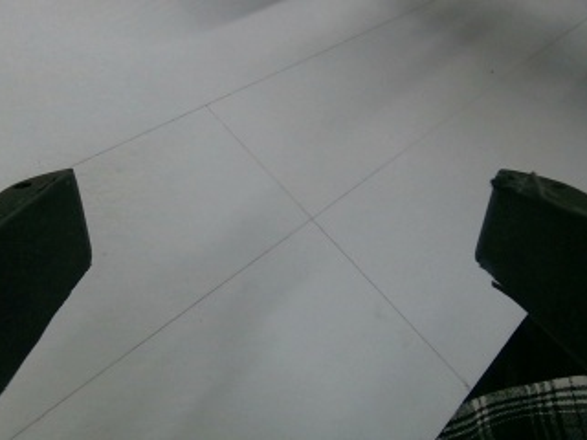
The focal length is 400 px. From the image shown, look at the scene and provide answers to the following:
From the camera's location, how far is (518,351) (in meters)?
0.221

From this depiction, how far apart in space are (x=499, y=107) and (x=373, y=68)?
9.7 centimetres

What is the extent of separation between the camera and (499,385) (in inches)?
8.63

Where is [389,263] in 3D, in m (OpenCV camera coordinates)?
(0.049, 0.022, 0.211)

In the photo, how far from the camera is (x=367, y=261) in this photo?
208 millimetres

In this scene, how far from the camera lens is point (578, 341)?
7.6cm

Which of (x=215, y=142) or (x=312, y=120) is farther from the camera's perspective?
(x=312, y=120)

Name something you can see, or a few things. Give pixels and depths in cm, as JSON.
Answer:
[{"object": "plaid sleeve", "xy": [547, 413], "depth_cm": 20.8}]

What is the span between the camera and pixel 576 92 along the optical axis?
33.9 centimetres

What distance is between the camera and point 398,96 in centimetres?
28.0

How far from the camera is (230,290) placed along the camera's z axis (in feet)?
0.589

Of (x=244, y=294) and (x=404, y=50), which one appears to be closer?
(x=244, y=294)

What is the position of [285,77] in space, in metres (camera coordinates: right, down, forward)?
(-0.006, -0.092, 0.260)

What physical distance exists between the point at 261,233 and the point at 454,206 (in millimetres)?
119

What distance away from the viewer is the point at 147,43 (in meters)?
0.243

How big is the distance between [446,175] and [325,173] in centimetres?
8.0

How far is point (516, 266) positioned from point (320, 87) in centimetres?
20.4

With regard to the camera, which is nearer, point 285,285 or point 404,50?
point 285,285
